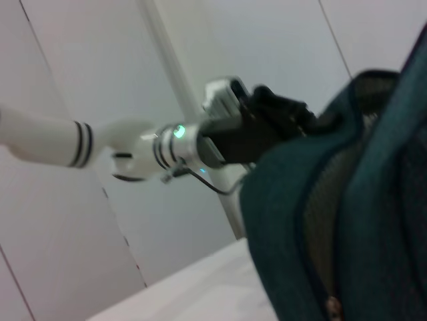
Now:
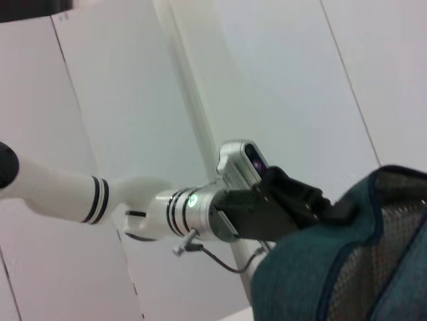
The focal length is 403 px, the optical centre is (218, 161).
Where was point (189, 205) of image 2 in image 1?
[176, 136]
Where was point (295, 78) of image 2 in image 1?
[269, 13]
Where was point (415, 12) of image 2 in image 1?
out of view
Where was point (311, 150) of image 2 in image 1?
[289, 86]
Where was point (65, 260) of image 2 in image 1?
[54, 221]
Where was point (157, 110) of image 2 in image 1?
[130, 62]
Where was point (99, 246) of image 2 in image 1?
[87, 205]
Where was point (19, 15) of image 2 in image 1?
out of view
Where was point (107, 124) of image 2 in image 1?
[80, 81]
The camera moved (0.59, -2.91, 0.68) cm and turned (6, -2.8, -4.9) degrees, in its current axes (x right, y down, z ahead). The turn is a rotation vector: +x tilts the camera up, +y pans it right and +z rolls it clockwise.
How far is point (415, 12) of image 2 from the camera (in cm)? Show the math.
Match in image 1: out of view, so can't triangulate
Estimated depth ≈ 54.4 cm
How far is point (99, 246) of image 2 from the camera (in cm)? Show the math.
Match in image 1: (87, 205)
Lens distortion: small
Without the rotation = (87, 205) rotated by (-6, 2.8, 4.9) degrees = (102, 237)
Parallax in y = 237 - 246 = -9 px, too small to triangulate
Estimated depth ≈ 139.6 cm
